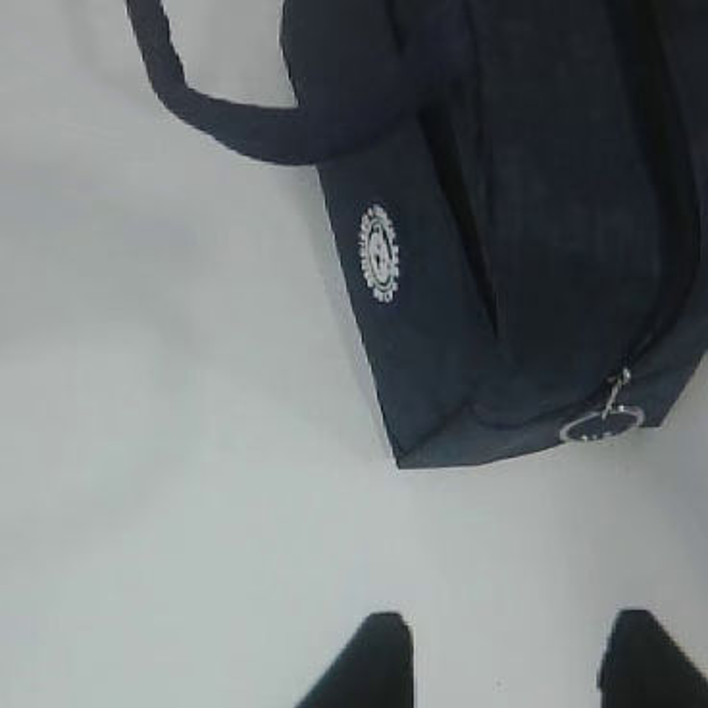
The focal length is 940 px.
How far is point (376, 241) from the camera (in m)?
0.367
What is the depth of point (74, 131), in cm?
43.2
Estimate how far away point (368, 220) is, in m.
0.371
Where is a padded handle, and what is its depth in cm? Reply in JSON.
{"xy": [264, 133], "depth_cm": 28.5}
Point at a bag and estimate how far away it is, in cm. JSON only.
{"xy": [572, 187], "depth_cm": 25.5}
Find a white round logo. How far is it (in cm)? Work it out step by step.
Position in the image: (379, 241)
Opposite edges: (379, 206), (379, 301)
Apparent span = 301 - 206 = 95 px
True span ~ 3.7 cm
Depth = focal length * true span / apparent span = 940 * 3.7 / 95 = 36.6 cm
